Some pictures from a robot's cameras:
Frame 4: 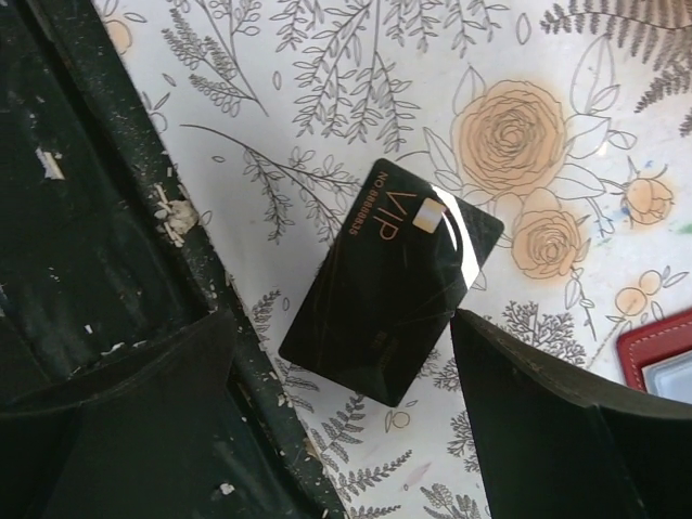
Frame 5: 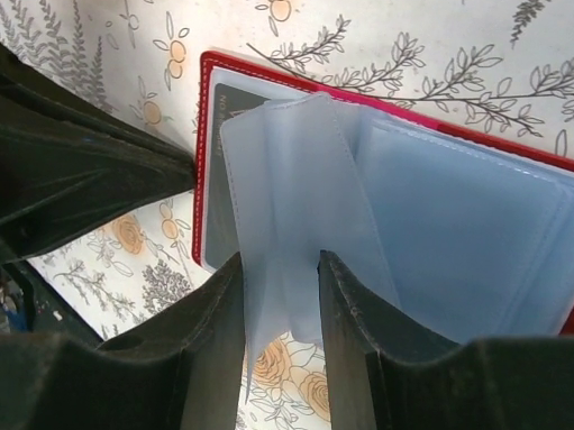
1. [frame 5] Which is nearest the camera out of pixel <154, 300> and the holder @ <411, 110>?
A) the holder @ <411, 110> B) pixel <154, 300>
A) the holder @ <411, 110>
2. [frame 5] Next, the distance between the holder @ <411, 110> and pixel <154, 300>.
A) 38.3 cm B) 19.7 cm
B) 19.7 cm
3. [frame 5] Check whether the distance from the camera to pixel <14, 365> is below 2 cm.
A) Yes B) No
B) No
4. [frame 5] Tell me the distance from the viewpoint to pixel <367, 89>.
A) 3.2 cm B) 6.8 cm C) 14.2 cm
C) 14.2 cm
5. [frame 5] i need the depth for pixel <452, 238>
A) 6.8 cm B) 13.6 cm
B) 13.6 cm
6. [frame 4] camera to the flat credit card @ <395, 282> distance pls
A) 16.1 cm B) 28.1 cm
A) 16.1 cm
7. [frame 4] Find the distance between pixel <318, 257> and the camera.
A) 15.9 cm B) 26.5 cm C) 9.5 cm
A) 15.9 cm
